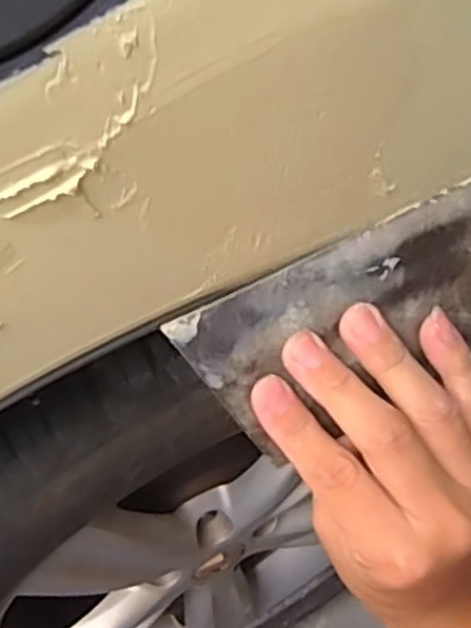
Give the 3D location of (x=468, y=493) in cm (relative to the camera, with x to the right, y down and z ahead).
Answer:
(9.0, 7.0, 29.0)

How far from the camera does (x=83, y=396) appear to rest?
38.7 cm

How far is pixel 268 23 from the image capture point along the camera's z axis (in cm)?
20.6

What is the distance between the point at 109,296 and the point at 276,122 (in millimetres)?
74

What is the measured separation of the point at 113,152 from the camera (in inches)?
8.30

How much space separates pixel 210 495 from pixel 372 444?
35.2 cm

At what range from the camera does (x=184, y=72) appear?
0.205 m

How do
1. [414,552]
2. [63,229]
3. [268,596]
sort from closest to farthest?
1. [63,229]
2. [414,552]
3. [268,596]

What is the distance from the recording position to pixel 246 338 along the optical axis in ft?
0.950

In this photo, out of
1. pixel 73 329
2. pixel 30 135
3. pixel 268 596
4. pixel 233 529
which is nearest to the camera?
pixel 30 135

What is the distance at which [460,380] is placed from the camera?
30.7cm

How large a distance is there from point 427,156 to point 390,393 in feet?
0.280

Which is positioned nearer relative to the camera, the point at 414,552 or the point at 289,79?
the point at 289,79

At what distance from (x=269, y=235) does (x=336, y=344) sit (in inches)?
2.36

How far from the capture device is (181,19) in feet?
0.650

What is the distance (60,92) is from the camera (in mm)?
194

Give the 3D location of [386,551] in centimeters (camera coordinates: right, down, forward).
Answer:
(5.8, 9.1, 28.1)

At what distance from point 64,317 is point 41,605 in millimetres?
473

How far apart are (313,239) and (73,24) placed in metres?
0.122

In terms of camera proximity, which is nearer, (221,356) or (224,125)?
(224,125)

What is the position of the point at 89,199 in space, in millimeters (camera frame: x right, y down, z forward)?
(-42, -31, 216)

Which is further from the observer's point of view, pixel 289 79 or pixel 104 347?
pixel 104 347

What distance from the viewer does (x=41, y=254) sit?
0.728ft
